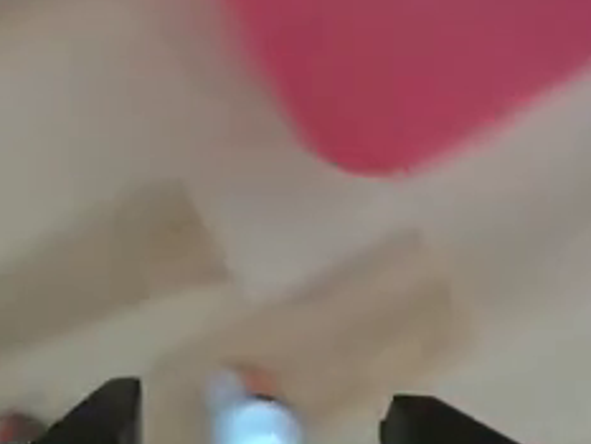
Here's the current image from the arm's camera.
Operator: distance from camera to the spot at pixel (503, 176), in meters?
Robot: around 0.226 meters
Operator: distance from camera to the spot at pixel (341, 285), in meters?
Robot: around 0.223 meters
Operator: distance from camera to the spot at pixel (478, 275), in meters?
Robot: around 0.230 meters
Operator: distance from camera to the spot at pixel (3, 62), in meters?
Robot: around 0.194 meters
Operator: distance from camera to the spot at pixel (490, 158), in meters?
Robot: around 0.225 meters
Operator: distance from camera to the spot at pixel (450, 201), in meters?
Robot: around 0.225 meters
